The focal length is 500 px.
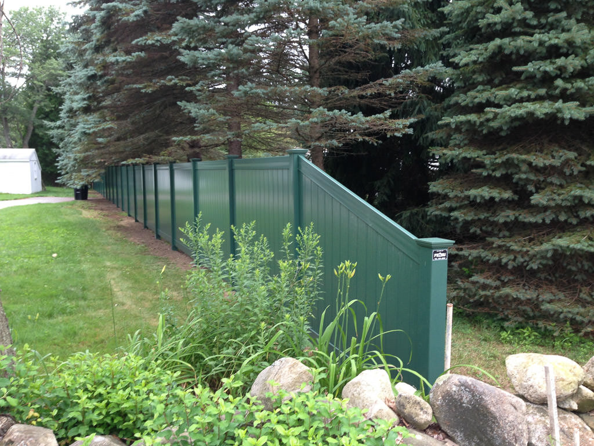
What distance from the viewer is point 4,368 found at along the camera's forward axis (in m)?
2.65

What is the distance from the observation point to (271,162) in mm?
5898

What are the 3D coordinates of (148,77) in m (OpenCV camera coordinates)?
(-3.74, -3.66, 12.70)

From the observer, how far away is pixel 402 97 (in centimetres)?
839

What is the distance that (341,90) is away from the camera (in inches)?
307

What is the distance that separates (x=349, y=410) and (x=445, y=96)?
22.8 ft

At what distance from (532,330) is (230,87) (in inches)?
290

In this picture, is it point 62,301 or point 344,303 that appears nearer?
point 344,303

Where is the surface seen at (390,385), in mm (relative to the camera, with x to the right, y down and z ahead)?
(511, 888, 2752)

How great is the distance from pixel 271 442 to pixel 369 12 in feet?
26.0

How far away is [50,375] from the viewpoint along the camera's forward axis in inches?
121

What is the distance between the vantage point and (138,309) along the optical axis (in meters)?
6.30

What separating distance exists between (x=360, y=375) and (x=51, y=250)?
30.1 ft

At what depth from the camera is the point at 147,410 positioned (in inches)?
101

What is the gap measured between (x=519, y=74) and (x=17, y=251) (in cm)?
931

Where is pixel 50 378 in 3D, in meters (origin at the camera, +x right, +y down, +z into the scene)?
(-1.37, 0.86, 2.81)

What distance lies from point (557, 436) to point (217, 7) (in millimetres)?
9720

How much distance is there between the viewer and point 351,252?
414 centimetres

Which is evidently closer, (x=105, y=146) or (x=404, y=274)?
(x=404, y=274)

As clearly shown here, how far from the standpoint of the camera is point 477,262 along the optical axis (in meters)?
6.22

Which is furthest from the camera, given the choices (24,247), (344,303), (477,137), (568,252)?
(24,247)

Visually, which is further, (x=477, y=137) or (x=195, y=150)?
(x=195, y=150)

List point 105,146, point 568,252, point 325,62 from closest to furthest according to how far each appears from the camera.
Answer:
point 568,252, point 325,62, point 105,146
